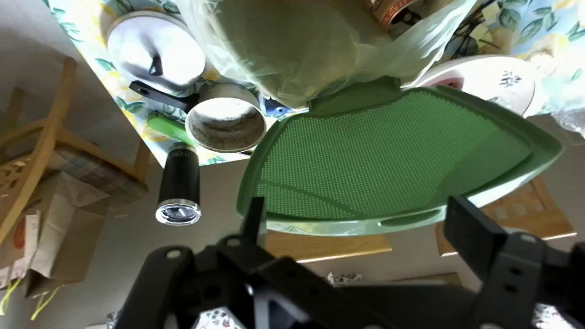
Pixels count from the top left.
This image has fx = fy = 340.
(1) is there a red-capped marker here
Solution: No.
(2) Is the dark tumbler at less than 100 cm from the camera?
Solution: Yes.
(3) Can you see the round lid?
Solution: Yes.
(4) Who's closer to the camera, the surface at column 459, row 205 or the surface at column 415, row 32?
Solution: The surface at column 459, row 205.
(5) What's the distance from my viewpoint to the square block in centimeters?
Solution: Not in view.
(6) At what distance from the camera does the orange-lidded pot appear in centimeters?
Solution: Not visible.
